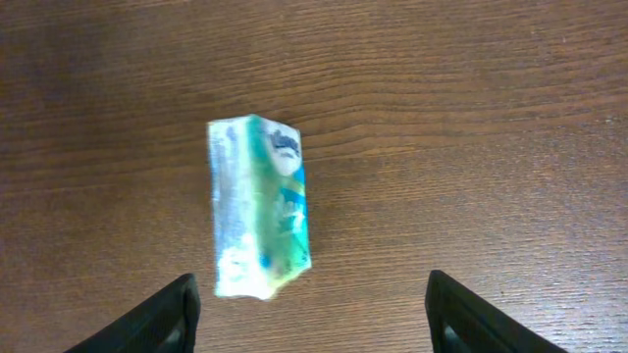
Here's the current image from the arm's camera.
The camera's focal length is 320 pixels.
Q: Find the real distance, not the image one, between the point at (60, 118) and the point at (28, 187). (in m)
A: Just about 0.048 meters.
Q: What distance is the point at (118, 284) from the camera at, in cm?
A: Its depth is about 18.9 centimeters.
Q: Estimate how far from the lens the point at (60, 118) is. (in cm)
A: It's 19.9 centimeters away.
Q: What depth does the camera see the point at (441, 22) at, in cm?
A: Close to 18.2 centimeters.
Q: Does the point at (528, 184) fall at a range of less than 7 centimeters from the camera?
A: no
